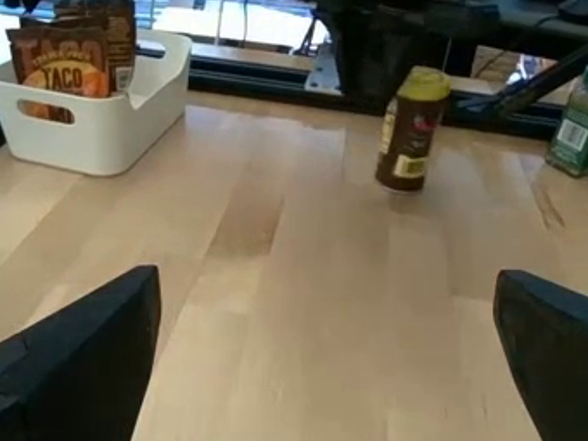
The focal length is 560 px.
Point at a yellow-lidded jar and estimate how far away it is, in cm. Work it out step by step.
Location: (412, 132)
Edge pixels: (392, 189), (427, 67)
Size in pixels = sqrt((427 - 392)^2 + (189 - 67)^2) = 127 px
Real size ≈ 11.6 cm
Depth = focal length * real size / size in pixels = 560 * 11.6 / 127 = 51.1 cm
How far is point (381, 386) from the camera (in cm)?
34.1
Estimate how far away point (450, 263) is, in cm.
44.8
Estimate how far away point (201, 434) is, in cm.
30.6
